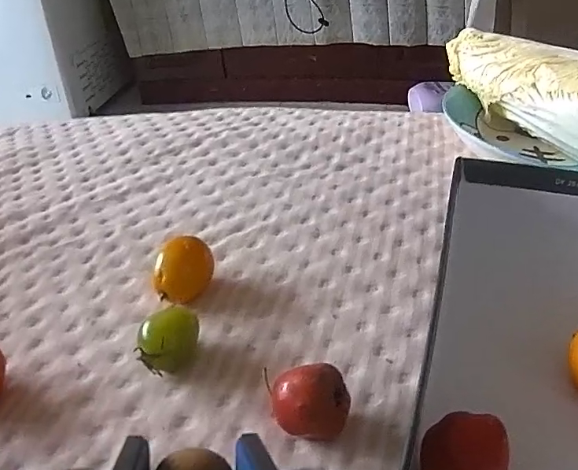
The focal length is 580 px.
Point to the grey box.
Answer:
[440, 327]

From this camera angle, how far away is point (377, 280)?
1.037 feet

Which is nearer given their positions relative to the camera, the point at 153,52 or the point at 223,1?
the point at 223,1

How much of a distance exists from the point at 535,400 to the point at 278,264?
163 mm

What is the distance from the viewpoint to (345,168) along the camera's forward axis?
431mm

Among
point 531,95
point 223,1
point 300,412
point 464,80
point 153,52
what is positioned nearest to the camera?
point 300,412

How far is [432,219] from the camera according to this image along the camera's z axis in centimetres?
36.5

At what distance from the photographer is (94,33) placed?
6.132ft

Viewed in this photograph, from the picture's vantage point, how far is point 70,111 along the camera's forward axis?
5.845 ft

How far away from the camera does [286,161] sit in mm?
447

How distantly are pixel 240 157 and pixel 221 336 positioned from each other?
205 millimetres

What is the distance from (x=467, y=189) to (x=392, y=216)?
53 millimetres

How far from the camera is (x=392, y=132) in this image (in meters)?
0.469

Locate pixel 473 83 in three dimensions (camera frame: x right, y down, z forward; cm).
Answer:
(15.5, -12.7, 45.7)

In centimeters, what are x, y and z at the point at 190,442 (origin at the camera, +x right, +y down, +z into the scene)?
(-4.0, 8.6, 23.1)

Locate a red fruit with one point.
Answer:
(467, 453)

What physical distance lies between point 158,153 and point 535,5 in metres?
1.850

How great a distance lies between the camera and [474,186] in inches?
13.49

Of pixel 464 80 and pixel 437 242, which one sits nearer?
pixel 437 242
